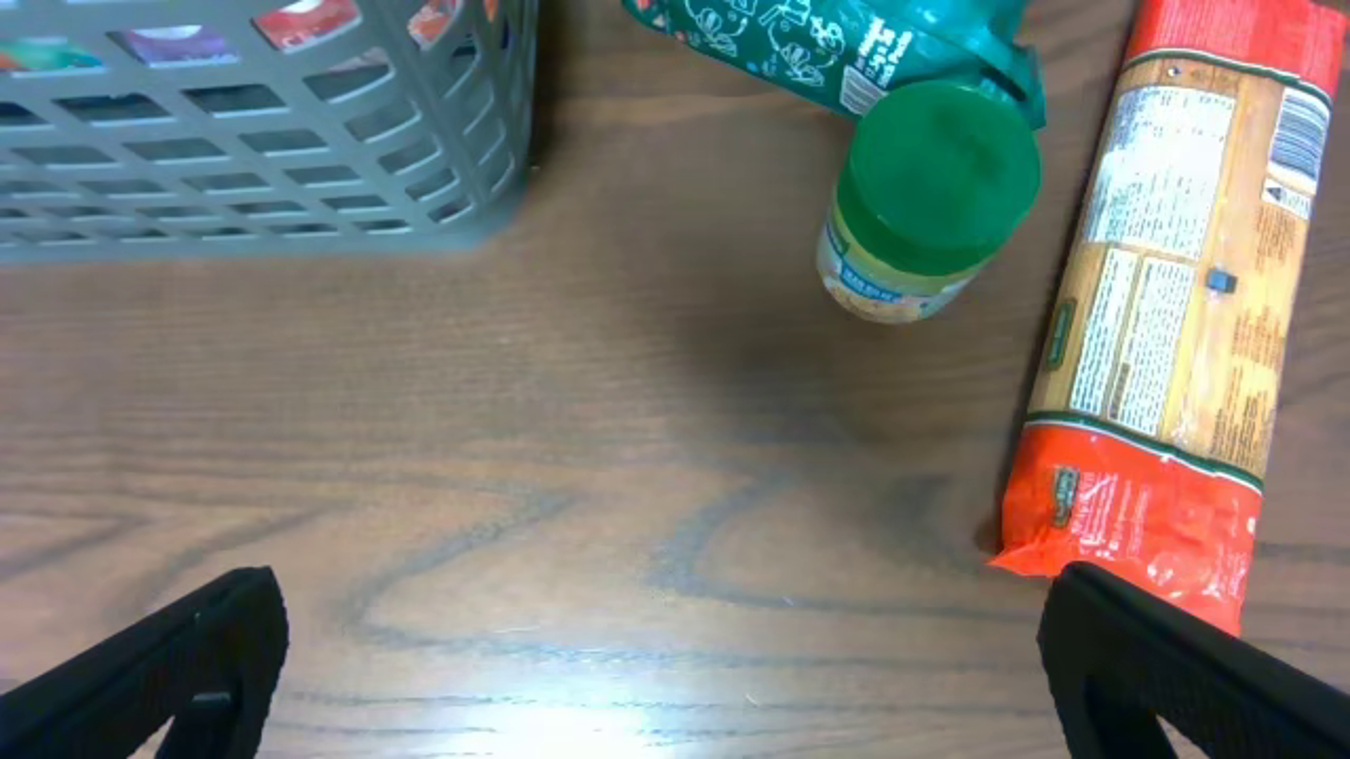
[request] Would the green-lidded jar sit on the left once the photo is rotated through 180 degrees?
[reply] yes
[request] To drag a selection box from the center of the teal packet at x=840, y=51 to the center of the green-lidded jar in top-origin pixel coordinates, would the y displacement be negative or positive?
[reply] positive
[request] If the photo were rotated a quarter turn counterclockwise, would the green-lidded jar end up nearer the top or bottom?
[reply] top
